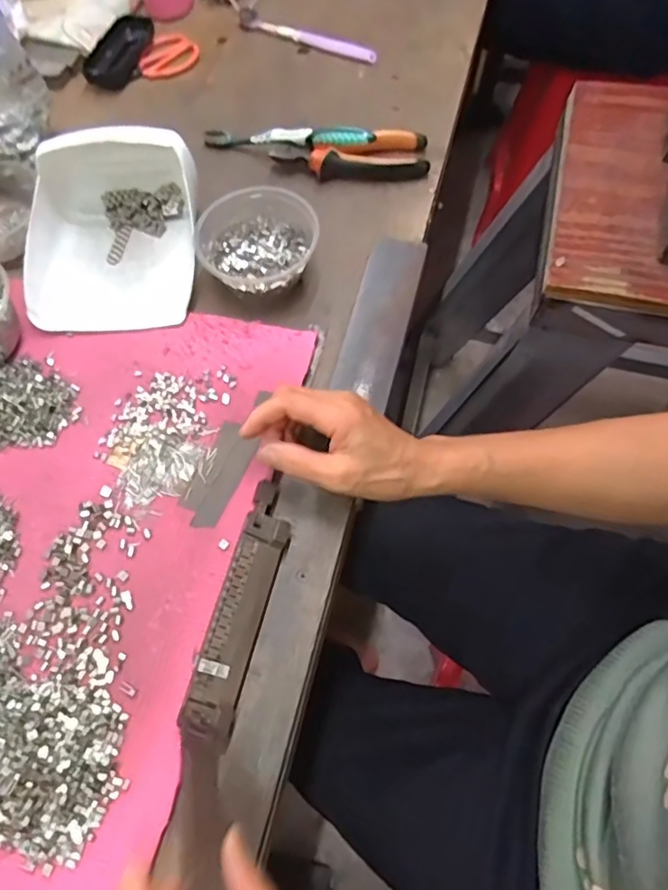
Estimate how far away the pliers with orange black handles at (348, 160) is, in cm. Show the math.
Edges: (269, 156), (424, 156)
True span ~ 15.5 cm
Span in pixels = 424 - 269 = 155 px
Focal length ~ 580 px
Depth = focal length * true span / span in pixels = 580 * 15.5 / 155 = 58.0 cm
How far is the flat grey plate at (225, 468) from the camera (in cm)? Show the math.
Edges: (241, 435), (192, 526)
True span ~ 8.1 cm
Span in pixels = sqrt((241 - 192)**2 + (526 - 435)**2) = 103 px
Depth = focal length * true span / span in pixels = 580 * 8.1 / 103 = 45.6 cm
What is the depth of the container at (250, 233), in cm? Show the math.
Edges: (194, 238), (318, 238)
True span ~ 11.1 cm
Span in pixels = 318 - 194 = 124 px
Depth = focal length * true span / span in pixels = 580 * 11.1 / 124 = 51.9 cm
